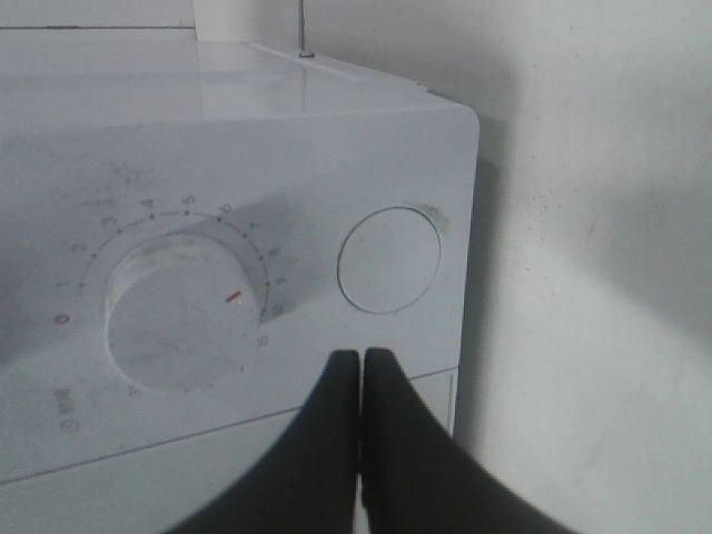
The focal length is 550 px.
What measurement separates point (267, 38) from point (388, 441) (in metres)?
0.443

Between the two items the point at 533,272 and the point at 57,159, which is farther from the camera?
the point at 533,272

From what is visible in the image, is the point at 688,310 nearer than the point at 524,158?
Yes

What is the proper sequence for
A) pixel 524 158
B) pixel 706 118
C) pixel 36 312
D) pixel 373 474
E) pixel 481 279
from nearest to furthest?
pixel 373 474 → pixel 706 118 → pixel 36 312 → pixel 524 158 → pixel 481 279

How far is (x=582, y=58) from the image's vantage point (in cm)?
15.1

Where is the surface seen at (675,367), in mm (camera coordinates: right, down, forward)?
(77, 29, 135)

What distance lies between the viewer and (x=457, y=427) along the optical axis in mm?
241

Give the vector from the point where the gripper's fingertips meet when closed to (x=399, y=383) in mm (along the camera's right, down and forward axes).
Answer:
(8, -6, -20)

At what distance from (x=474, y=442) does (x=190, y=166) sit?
0.163 metres

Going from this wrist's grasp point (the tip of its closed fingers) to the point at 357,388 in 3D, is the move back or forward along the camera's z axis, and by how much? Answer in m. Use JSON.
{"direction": "back", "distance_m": 0.020}

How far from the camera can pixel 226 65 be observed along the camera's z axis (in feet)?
0.843

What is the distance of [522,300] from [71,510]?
0.154m

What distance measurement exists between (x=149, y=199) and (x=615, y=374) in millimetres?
132

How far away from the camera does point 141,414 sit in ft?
0.531

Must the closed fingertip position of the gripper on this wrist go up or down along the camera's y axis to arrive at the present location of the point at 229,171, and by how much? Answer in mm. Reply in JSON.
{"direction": "up", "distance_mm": 51}

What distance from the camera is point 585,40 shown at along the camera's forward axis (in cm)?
14.9

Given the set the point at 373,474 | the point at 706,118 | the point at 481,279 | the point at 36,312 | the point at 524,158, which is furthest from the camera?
the point at 481,279

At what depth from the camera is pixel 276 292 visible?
162mm

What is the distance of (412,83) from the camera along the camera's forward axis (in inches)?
8.09

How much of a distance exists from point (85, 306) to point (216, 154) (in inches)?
2.04

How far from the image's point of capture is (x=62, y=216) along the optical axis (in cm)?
13.5

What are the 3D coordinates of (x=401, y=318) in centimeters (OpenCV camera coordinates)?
(1.5, 2.4, 18.4)

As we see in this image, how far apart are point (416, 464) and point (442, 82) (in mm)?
175

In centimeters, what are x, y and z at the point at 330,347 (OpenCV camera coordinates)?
(-0.8, 3.2, 17.7)

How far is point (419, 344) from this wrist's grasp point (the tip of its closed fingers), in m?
0.074

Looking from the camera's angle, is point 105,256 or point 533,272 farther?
point 533,272

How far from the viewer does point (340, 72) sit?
240 mm
